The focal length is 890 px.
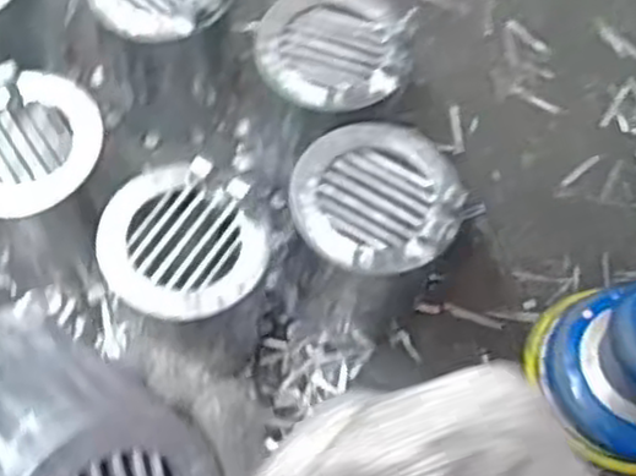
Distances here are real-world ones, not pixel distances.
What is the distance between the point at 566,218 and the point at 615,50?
0.482 feet

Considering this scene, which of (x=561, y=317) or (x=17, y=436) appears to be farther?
(x=561, y=317)

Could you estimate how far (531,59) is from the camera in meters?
0.673

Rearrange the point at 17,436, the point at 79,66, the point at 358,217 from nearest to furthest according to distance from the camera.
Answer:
the point at 17,436, the point at 358,217, the point at 79,66

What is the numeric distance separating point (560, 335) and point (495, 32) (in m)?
0.246

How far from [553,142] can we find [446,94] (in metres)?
0.079

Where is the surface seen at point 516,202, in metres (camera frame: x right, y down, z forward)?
(0.129, -0.023, 0.617)

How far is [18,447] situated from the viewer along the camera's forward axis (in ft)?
0.919

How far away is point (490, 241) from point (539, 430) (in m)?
0.400

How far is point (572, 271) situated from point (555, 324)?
0.170 feet

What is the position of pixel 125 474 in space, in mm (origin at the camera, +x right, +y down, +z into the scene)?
(-66, 82, 299)

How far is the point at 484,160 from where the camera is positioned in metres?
0.631

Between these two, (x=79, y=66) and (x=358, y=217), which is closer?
(x=358, y=217)

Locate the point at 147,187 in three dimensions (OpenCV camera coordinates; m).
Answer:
(-0.090, -0.026, 0.462)

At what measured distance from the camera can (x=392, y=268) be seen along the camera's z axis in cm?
46.1

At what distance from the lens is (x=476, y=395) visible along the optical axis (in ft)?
0.666

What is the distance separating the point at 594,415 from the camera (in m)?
0.520

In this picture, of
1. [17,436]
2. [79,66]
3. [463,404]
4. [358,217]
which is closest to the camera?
[463,404]

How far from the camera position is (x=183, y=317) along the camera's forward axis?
0.433 m

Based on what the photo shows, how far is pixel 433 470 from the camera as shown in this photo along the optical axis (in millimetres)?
196

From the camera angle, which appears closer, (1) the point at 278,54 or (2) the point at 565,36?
(1) the point at 278,54

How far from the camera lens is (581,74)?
0.671 meters

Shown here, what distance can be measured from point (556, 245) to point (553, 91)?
12.3 centimetres
